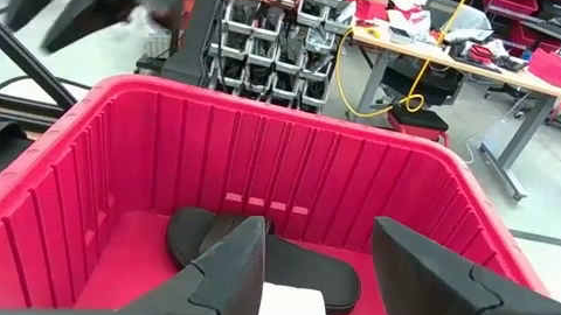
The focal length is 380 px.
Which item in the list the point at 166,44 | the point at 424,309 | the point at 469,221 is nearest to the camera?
the point at 424,309

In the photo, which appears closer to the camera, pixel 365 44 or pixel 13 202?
pixel 13 202

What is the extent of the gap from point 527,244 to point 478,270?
263.5 cm

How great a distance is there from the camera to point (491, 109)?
399.6 centimetres

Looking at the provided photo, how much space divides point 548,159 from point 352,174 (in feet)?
11.869

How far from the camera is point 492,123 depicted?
368.6cm

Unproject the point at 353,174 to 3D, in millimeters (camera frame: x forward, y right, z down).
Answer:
(485, 93, 22)

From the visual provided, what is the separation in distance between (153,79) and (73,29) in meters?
0.114

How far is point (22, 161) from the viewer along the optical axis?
287 millimetres

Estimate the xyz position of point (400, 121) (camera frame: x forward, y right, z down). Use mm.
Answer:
(2332, 733, -217)

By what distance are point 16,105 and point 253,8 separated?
1.683 meters

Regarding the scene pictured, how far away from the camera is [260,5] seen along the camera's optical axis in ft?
6.987

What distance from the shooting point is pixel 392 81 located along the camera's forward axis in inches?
99.14

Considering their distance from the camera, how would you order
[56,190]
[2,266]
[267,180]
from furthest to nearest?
[267,180] > [56,190] > [2,266]

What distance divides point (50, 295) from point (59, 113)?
42.5 cm

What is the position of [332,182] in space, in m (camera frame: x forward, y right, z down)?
(0.491, 0.067, 0.033)

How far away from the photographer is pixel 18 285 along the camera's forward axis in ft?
0.906

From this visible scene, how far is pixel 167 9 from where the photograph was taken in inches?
12.91

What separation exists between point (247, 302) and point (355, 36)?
2.196 meters

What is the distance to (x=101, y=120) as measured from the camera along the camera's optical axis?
387 millimetres

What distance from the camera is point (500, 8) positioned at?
405.1 centimetres

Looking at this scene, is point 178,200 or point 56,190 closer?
point 56,190

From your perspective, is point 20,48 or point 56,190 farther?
point 20,48
